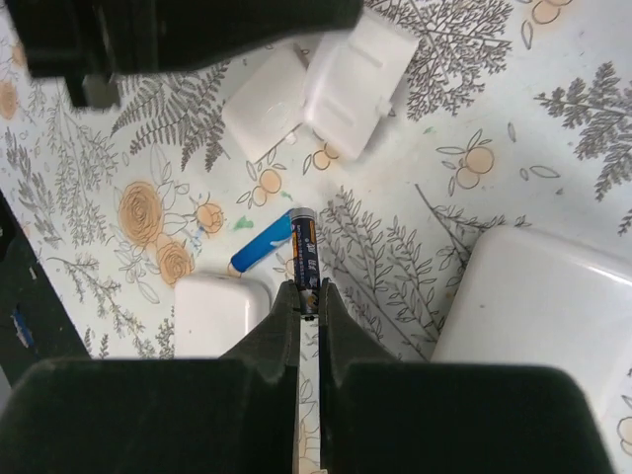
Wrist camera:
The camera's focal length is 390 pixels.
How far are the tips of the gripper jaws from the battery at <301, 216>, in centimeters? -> Approximately 2.9 centimeters.
